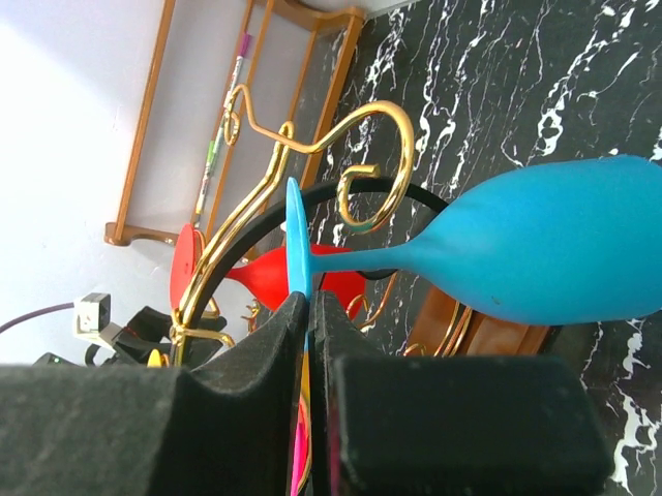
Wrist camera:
1. So how far is the spot at pixel column 404, row 128 from the spot at pixel column 569, row 168 in centimeters?
10.5 cm.
2. Guess how far the spot at pixel column 267, row 78 is from the lens. Measure in centimeters.
80.4 cm.
3. Tell me the distance from the viewpoint to the spot at pixel column 468, row 120. Measure in centimeters.
45.4 cm.
4. Please tell me the depth of the spot at pixel column 305, row 277 as seen from the camera. Measure in centimeters.
14.8 cm.
5. Is the spot at pixel column 263, row 94 farther from the camera than the spot at pixel column 404, row 128? True or false?
True.
6. Given 100 cm, is the spot at pixel column 392, row 279 nearer the camera than that? True or false?
True.
7. Report the point-to-point distance between the spot at pixel column 263, row 94 and the spot at pixel column 392, row 279. Measure in centimeters.
50.6 cm.
